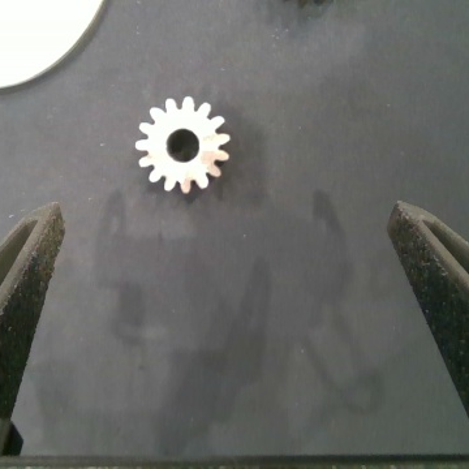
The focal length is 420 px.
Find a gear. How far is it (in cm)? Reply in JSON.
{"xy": [183, 142], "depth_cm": 20.8}
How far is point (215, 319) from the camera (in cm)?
23.1
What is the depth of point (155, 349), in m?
0.237
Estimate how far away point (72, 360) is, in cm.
24.2
